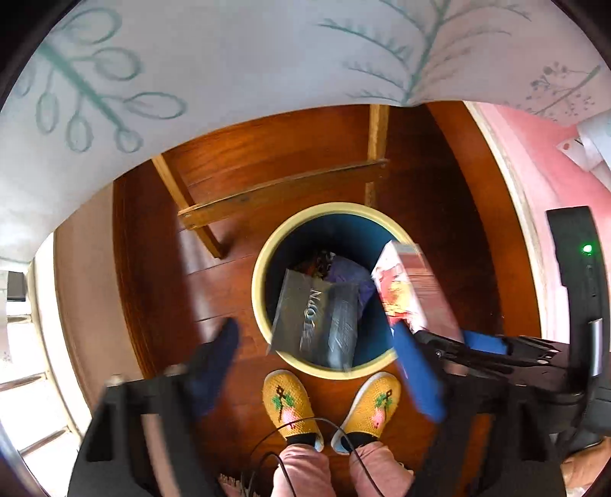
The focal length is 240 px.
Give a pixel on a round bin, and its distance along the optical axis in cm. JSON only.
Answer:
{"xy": [264, 306], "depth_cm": 30.8}

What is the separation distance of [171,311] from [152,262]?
14.7cm

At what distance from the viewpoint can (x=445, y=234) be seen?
0.581 m

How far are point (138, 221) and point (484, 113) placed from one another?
2.947ft

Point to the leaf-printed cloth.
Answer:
(228, 57)

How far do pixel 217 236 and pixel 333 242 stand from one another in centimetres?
30.9

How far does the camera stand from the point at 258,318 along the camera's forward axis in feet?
0.987

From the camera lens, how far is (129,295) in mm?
472

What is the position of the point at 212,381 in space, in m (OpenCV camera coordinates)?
(-0.042, 0.048, 0.080)

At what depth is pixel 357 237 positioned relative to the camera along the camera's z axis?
0.396 m

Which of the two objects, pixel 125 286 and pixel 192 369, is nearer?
pixel 192 369

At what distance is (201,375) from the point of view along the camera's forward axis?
74mm

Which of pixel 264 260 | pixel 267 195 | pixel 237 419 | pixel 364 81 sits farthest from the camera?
pixel 237 419

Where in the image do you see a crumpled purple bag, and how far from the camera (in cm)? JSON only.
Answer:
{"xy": [347, 267], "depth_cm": 43.8}

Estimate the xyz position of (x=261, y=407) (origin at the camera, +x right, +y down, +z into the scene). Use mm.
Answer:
(-149, 387, 530)

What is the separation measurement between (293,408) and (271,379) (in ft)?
0.295

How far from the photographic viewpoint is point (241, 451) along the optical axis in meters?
0.500

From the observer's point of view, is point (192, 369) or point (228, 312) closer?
point (192, 369)

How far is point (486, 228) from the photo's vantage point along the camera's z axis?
1.631 ft

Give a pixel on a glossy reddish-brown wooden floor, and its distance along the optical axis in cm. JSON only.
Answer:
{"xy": [152, 267], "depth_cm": 53.3}

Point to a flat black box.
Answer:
(316, 317)

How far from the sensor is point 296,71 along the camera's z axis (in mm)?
46
